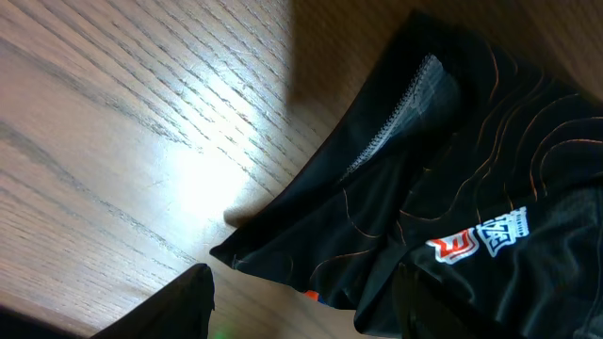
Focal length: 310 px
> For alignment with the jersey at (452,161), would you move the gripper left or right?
right
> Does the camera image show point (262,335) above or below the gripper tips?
below
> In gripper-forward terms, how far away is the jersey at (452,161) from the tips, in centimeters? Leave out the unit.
5.6
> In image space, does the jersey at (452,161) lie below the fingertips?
no
